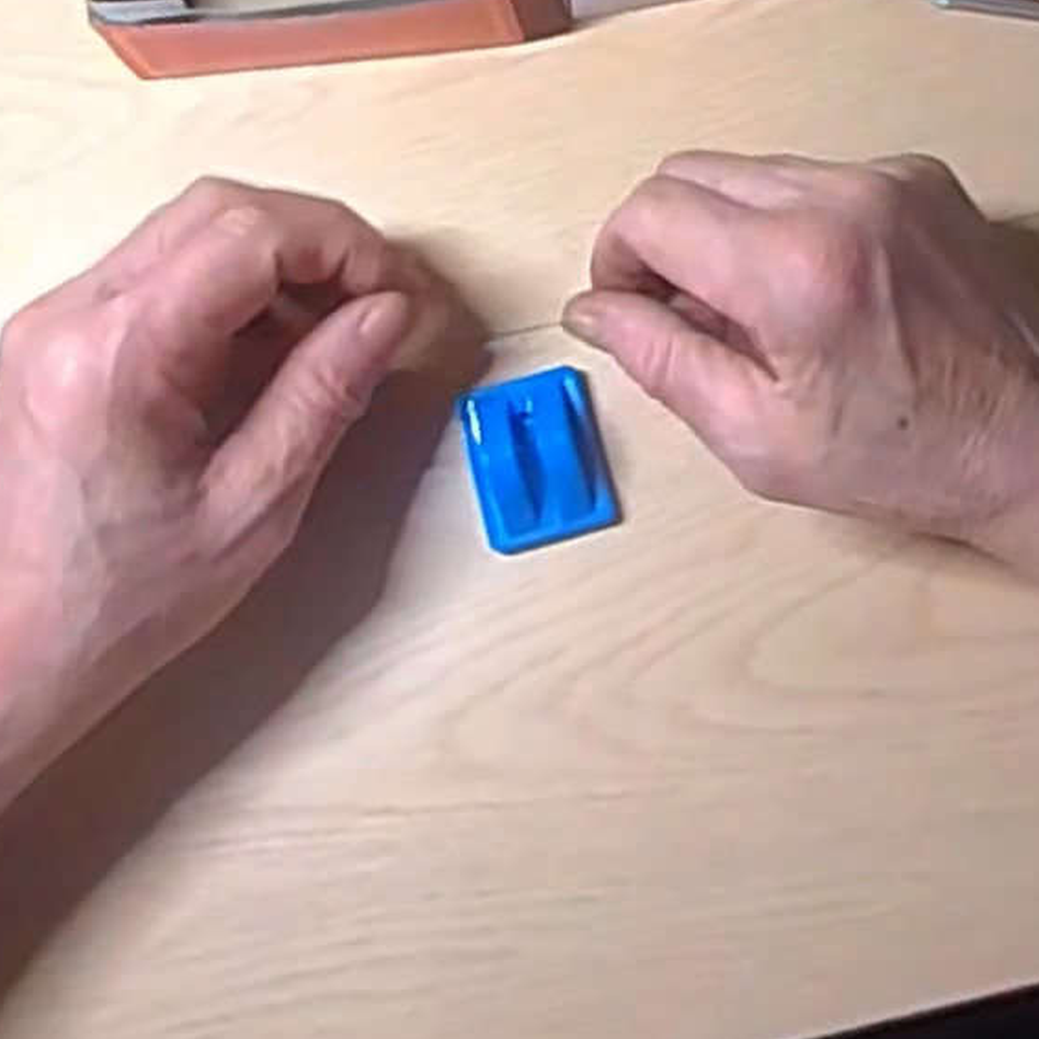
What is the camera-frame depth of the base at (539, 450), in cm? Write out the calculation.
Edge pixels: (512, 378), (557, 545)
Actual span across the line of sight ≈ 4.6 cm
Apparent span = √((557 − 512)² + (545 − 378)²) = 173 px
Focal length ≈ 1440 px
Depth = focal length × actual span / apparent span = 1440 × 4.6 / 173 = 38.3 cm
